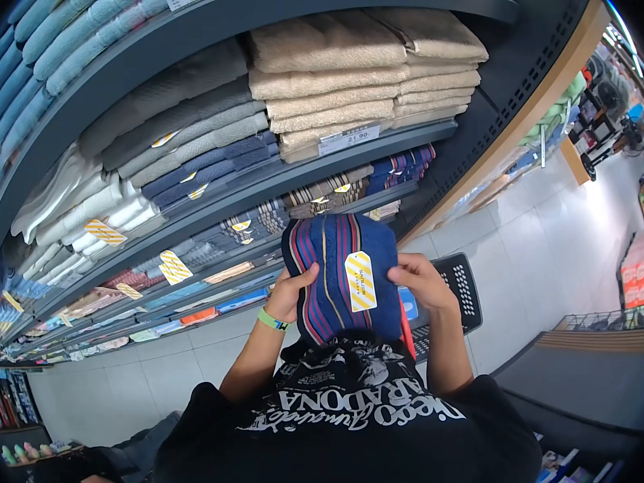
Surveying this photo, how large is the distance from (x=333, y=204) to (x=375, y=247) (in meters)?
0.228

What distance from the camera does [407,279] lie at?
1.133 ft

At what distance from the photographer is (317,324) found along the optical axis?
0.405m

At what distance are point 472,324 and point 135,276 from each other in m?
1.333

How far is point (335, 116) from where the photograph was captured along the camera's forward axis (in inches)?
11.36

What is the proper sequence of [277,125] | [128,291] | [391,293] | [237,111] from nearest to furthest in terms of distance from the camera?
[237,111]
[277,125]
[391,293]
[128,291]

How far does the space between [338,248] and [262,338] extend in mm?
204

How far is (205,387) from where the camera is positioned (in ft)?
1.102

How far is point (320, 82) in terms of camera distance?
0.234m

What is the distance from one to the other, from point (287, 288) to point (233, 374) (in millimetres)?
186

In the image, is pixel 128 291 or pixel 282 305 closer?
pixel 282 305

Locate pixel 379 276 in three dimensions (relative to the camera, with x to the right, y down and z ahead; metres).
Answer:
(0.083, 0.050, 0.349)

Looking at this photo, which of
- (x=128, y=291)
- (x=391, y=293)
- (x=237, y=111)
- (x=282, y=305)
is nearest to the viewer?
(x=237, y=111)

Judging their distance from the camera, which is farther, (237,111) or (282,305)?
(282,305)

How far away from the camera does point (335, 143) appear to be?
341mm

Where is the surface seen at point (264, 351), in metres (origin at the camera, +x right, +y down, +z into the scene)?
(-0.099, 0.191, 0.391)

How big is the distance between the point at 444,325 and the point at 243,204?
39.7 cm

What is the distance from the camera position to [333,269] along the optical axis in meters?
0.371

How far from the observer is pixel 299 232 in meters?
0.420

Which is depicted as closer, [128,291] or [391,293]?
[391,293]

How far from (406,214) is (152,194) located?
0.783 metres

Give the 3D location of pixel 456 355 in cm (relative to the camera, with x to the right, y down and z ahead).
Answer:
(23.2, 19.3, 34.5)

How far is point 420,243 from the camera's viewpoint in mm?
1527
